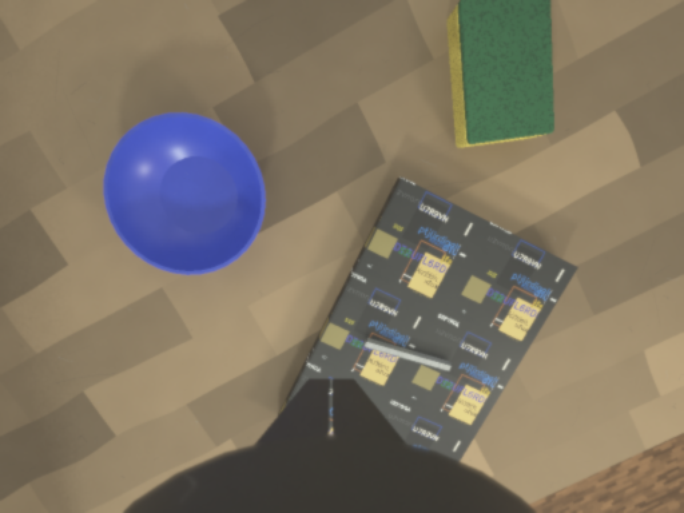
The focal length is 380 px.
> How far back from the lens is the sponge at (501, 70) in inches?
10.6
> What's the distance to the bowl at (185, 194) from the camera position in inches?
12.2
> Depth check: which is nearer the camera, the book at (440, 311) or point (515, 477)?
book at (440, 311)
> Point (426, 31) is how far from the camera in inches?
11.6
> So how far away from us is point (148, 278) in this picture in inches?
12.8
> Does point (635, 74) lie beyond 28 in of the camera? Answer yes or no.
No
